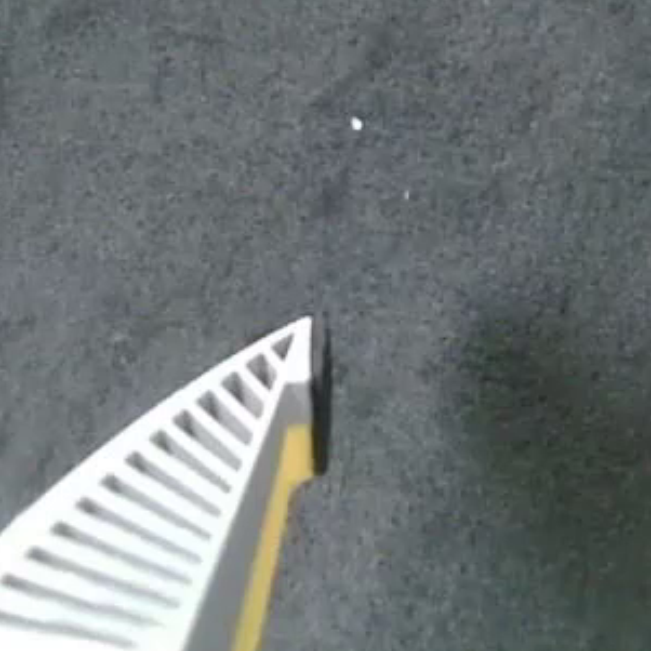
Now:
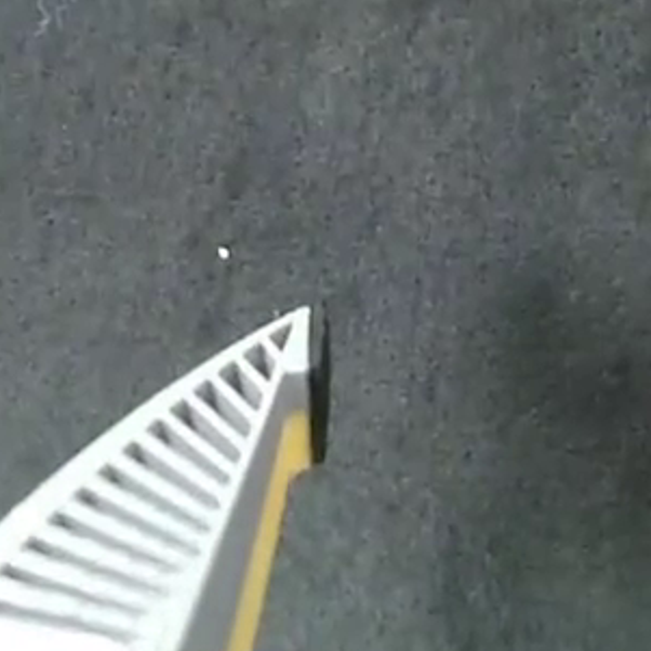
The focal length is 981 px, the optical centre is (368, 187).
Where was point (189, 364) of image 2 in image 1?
[301, 233]
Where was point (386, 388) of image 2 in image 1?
[514, 293]
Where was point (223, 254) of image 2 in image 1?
[356, 124]
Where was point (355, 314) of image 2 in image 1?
[492, 211]
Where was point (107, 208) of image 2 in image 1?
[232, 55]
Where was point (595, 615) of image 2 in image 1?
out of view
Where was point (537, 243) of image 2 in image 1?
out of view
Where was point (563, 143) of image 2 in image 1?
out of view
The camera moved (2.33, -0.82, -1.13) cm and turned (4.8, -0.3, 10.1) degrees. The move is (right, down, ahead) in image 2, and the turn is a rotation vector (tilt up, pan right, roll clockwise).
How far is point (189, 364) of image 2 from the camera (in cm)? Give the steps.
Same point in image 1: (301, 233)
Lens distortion: small
With the camera's turn undone = (301, 233) rotated by (-4.8, 0.3, -10.1) degrees = (322, 326)
Parallax in x = 322 − 189 = 133 px
Pixels from centre = 322 − 368 = -46 px
Depth = (focal length × move right − pixels from centre × move ahead) ÷ parallax = (981 × 2.33 − (-46) × (-1.13)) ÷ 133 = (2285.73 − 51.98) ÷ 133 = 2233.75 ÷ 133 = 16.8 cm
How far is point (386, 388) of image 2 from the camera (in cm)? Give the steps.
Same point in image 1: (514, 293)
Lens distortion: small
With the camera's turn undone = (514, 293) rotated by (-4.8, 0.3, -10.1) degrees = (545, 349)
Parallax in x = 545 − 386 = 159 px
Pixels from centre = 545 − 368 = 177 px
Depth = (focal length × move right − pixels from centre × move ahead) ÷ parallax = (981 × 2.33 − 177 × (-1.13)) ÷ 159 = (2285.73 − (-200.01)) ÷ 159 = 2485.74 ÷ 159 = 15.6 cm
